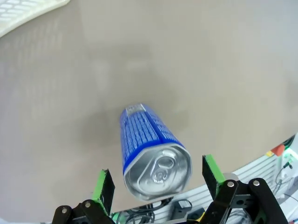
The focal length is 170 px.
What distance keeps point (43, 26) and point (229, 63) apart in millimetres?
289

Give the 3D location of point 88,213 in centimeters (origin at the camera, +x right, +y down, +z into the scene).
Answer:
(-3.4, 5.6, 8.0)

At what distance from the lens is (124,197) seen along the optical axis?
280 mm

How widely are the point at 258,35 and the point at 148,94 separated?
233 millimetres

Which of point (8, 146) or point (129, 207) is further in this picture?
point (129, 207)

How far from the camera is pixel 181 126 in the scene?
260 mm

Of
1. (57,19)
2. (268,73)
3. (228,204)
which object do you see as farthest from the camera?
(268,73)

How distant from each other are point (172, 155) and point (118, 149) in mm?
153

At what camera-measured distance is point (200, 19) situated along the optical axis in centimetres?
21.7

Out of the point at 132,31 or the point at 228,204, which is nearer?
the point at 228,204

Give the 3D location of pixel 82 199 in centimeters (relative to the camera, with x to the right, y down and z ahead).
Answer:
(-12.3, 15.6, 26.7)

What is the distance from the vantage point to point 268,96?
27.9 centimetres

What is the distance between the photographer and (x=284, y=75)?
276 mm

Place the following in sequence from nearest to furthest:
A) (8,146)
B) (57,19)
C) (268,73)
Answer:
1. (57,19)
2. (8,146)
3. (268,73)

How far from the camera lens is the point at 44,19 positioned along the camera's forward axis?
178 mm

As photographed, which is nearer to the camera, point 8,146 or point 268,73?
point 8,146

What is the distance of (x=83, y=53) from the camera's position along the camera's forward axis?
204 mm

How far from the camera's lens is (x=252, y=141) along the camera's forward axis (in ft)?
0.988

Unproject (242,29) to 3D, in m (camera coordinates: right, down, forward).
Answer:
(0.160, -0.145, 0.232)

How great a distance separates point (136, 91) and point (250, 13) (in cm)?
25.2

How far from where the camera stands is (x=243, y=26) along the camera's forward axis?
0.757 ft

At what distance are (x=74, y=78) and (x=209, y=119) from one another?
21.6 cm

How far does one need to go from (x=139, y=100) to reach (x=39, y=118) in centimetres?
15.3
